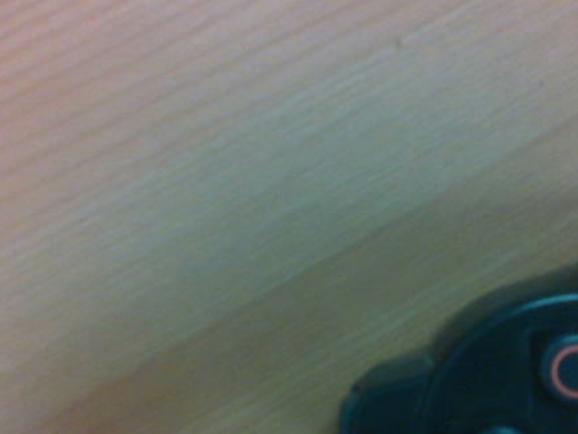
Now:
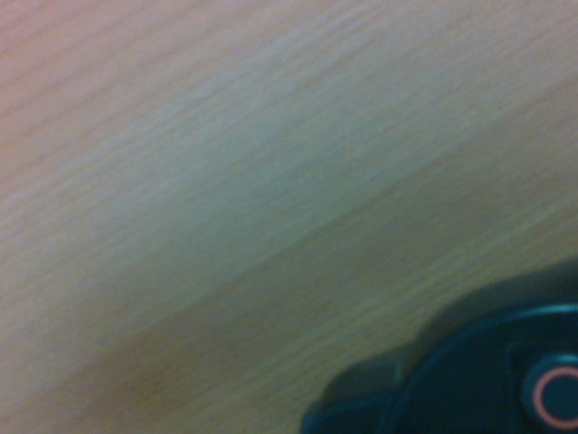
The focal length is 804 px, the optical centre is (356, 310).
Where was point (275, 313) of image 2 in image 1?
[273, 337]
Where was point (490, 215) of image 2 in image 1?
[463, 256]
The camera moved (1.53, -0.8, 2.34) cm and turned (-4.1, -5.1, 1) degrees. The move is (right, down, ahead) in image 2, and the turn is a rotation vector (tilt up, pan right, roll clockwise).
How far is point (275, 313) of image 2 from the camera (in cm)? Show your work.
Same point in image 1: (273, 337)
Lens distortion: small
Without the rotation = (273, 337) rotated by (4.1, 5.1, -1) degrees = (345, 280)
Shift in x = 345 - 275 = 70 px
Pixels from centre = 345 - 356 = -11 px
Depth = (focal length * move right - pixels from centre * move ahead) / shift = (804 * 1.53 - (-11) * 2.34) / 70 = (1230.12 - (-25.74)) / 70 = 1255.86 / 70 = 17.9 cm
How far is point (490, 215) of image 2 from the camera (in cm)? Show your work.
Same point in image 1: (463, 256)
Lens distortion: small
Without the rotation = (463, 256) rotated by (4.1, 5.1, -1) degrees = (537, 194)
Shift in x = 537 - 490 = 47 px
Pixels from centre = 537 - 356 = 181 px
Depth = (focal length * move right - pixels from centre * move ahead) / shift = (804 * 1.53 - 181 * 2.34) / 47 = (1230.12 - 423.54) / 47 = 806.58 / 47 = 17.2 cm
